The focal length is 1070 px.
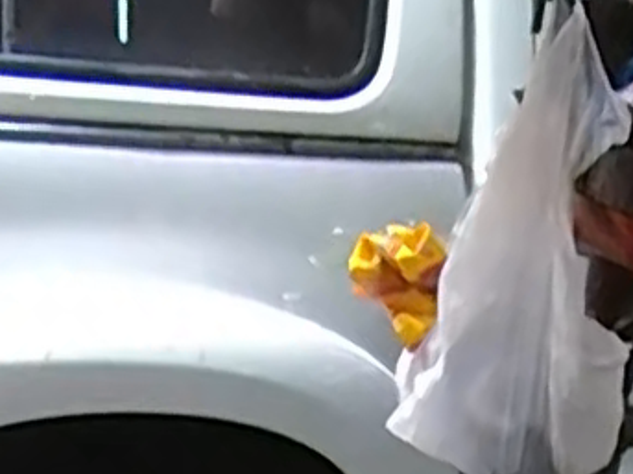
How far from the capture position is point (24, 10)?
2479 mm

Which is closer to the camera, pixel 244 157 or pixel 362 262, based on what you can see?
pixel 362 262

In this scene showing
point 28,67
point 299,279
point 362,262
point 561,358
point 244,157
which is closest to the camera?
point 561,358

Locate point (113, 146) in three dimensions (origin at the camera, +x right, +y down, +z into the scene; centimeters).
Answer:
(-29.8, -13.3, 156.5)

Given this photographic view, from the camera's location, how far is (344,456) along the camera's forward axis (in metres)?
1.625

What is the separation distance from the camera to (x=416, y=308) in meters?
0.971

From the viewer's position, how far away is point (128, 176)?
5.327 feet

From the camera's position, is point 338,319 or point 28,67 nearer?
point 28,67

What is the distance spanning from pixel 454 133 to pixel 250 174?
1.034ft

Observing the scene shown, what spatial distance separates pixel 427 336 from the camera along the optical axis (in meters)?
0.964

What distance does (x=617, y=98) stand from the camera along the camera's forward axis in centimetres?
82.9

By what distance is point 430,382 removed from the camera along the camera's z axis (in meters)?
0.908

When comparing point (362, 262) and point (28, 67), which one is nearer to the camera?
point (362, 262)

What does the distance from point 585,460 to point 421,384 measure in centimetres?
15.1

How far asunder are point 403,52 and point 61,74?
0.479m

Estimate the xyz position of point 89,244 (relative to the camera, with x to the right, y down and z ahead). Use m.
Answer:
(-0.375, 0.012, 1.761)

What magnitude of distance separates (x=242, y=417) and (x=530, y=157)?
0.833 m

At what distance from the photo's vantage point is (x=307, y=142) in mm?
1532

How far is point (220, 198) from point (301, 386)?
1.070 ft

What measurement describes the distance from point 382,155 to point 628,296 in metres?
0.615

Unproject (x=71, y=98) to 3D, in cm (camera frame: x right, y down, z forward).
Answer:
(-33.3, -18.8, 144.9)

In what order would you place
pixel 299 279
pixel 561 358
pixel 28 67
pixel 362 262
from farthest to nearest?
pixel 299 279 > pixel 28 67 > pixel 362 262 > pixel 561 358

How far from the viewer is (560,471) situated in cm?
89.9
